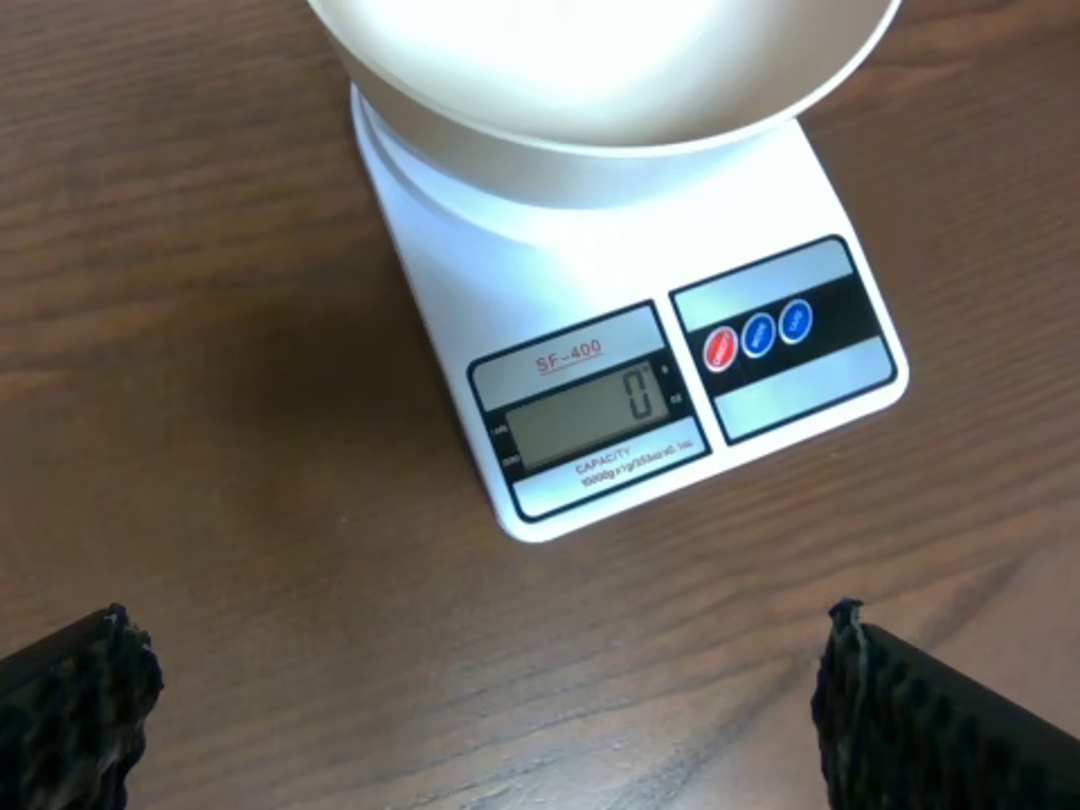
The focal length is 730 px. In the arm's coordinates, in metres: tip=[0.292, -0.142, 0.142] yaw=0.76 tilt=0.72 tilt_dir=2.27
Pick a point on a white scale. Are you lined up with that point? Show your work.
White scale: pixel (662, 334)
Where the gripper would land if lowered straight down: (463, 627)
Offset right in the image: about 0.064 m
Offset up in the image: about 0.095 m
Image right, in the arm's axes = (cos(yaw), sin(yaw)) = (cos(0.76), sin(0.76)) = (0.725, 0.689)
Image up, in the arm's axes = (-sin(yaw), cos(yaw)) = (-0.689, 0.725)
Move = offset right * image right + offset up * image up = 0.064 * (0.725, 0.689) + 0.095 * (-0.689, 0.725) = (-0.019, 0.113) m
Target = tip + move = (0.292, -0.142) + (-0.019, 0.113) = (0.273, -0.029) m
Length of the move = sqrt((-0.019)^2 + 0.113^2) = 0.115 m
Lined up (within 0.02 m)? 0.115 >= 0.02, so no
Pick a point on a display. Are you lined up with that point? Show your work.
Display: pixel (579, 417)
Where the gripper would land if lowered straight down: (463, 627)
Offset right in the image: about 0.037 m
Offset up in the image: about 0.066 m
Image right, in the arm's axes = (cos(yaw), sin(yaw)) = (cos(0.76), sin(0.76)) = (0.725, 0.689)
Image up, in the arm's axes = (-sin(yaw), cos(yaw)) = (-0.689, 0.725)
Move = offset right * image right + offset up * image up = 0.037 * (0.725, 0.689) + 0.066 * (-0.689, 0.725) = (-0.019, 0.073) m
Target = tip + move = (0.292, -0.142) + (-0.019, 0.073) = (0.273, -0.069) m
Length of the move = sqrt((-0.019)^2 + 0.073^2) = 0.075 m
Lined up (within 0.02 m)? 0.075 >= 0.02, so no
